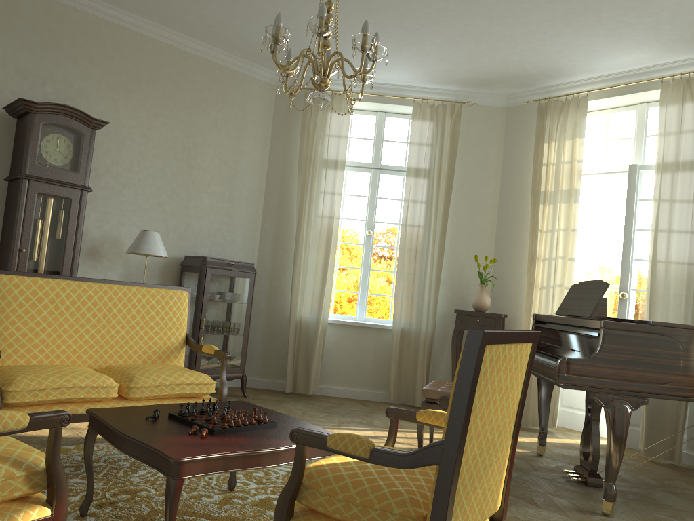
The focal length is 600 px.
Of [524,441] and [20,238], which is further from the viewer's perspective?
[524,441]

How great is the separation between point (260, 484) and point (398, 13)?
393 cm

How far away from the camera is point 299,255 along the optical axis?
669 centimetres

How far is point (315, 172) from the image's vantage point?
6802 millimetres

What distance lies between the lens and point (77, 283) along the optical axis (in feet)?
12.2

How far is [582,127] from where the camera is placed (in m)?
6.05

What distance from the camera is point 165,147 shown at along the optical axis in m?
6.11

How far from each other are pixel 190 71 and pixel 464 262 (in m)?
3.62

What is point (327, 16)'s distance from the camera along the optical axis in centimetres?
287

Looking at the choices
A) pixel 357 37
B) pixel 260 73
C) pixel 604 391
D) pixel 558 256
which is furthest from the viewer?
pixel 260 73

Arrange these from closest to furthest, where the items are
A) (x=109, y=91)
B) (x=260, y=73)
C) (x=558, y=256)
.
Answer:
1. (x=109, y=91)
2. (x=558, y=256)
3. (x=260, y=73)

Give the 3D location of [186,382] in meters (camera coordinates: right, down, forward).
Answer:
(-0.97, 0.73, 3.62)

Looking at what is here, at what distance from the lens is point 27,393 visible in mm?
3020

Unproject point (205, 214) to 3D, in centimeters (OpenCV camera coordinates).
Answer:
(-151, -49, 644)

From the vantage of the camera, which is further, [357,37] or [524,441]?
[524,441]

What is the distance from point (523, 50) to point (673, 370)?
336cm

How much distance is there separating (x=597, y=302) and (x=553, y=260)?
7.10ft

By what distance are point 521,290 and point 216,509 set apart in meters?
4.44

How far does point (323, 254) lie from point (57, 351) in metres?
3.46

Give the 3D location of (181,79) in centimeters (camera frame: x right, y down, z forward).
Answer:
(-170, -187, 621)

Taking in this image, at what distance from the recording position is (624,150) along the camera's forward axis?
6.22 metres

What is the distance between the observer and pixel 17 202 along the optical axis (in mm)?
4751
